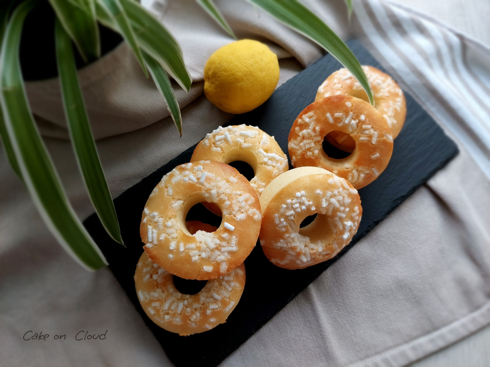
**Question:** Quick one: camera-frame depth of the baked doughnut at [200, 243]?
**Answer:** 31.9 cm

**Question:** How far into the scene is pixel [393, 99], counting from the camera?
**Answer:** 38.0 cm

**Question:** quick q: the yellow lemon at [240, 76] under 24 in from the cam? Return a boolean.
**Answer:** True

